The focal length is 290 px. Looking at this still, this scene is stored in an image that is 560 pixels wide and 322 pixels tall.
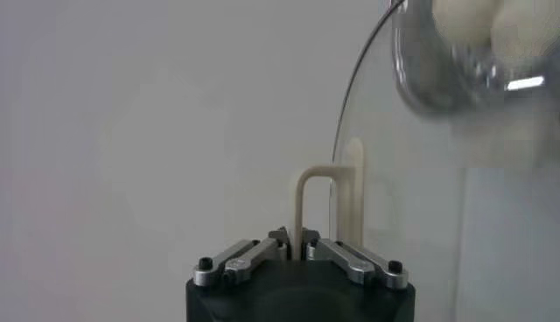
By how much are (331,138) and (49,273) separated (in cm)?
60.6

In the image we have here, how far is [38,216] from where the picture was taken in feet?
1.836

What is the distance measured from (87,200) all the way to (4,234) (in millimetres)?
181

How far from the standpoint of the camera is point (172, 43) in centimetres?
54.4

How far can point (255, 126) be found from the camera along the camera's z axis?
531 mm

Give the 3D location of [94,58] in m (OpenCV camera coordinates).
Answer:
(-0.366, -0.203, 0.557)

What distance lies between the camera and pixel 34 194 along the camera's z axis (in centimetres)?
56.0

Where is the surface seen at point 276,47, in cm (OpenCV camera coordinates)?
(-0.8, -21.0, 52.9)

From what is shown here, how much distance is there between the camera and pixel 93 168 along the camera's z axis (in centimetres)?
55.6

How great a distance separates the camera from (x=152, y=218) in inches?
21.50

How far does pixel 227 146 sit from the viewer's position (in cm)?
53.4

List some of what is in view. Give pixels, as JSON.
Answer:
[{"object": "steamer", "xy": [455, 60]}]

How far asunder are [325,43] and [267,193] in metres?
0.295

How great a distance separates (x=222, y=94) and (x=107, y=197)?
0.982 ft

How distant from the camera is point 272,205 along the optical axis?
0.532 m
